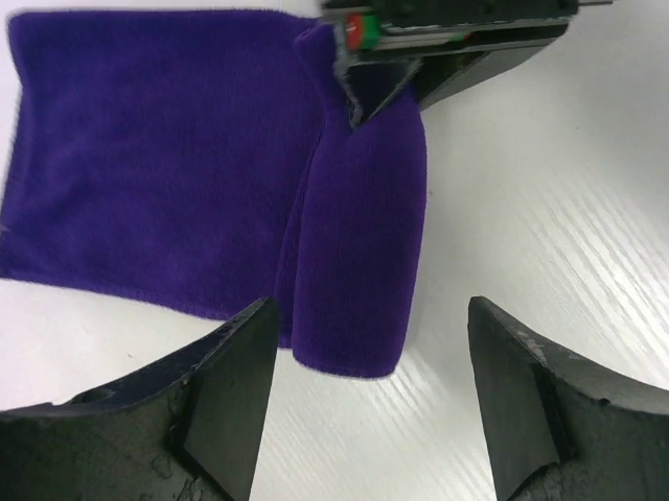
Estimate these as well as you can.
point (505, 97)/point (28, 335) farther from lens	Point (28, 335)
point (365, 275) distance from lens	0.18 metres
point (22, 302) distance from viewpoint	0.28 metres
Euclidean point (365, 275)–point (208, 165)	0.10 metres
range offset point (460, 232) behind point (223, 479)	0.10 metres
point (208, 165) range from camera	0.23 metres
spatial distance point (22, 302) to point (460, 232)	0.26 metres
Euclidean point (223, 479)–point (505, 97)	0.18 metres
